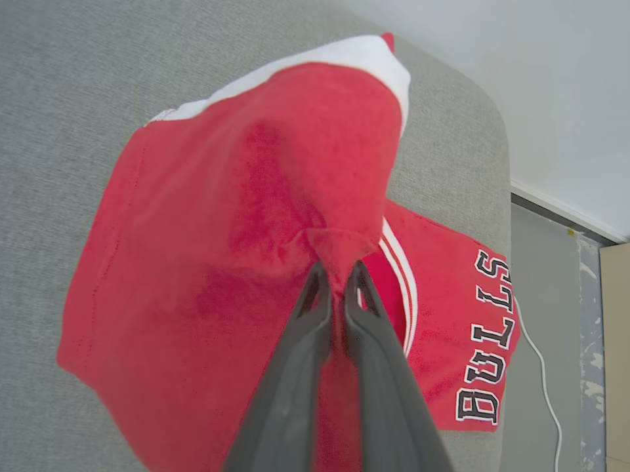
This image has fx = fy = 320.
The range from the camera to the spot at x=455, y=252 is 0.28 m.
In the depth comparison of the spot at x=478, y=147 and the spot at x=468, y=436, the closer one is the spot at x=468, y=436.
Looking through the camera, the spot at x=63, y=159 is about 0.21 m away.
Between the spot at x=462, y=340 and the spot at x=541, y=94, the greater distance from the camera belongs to the spot at x=541, y=94.
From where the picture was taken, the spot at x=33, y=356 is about 0.18 m away.
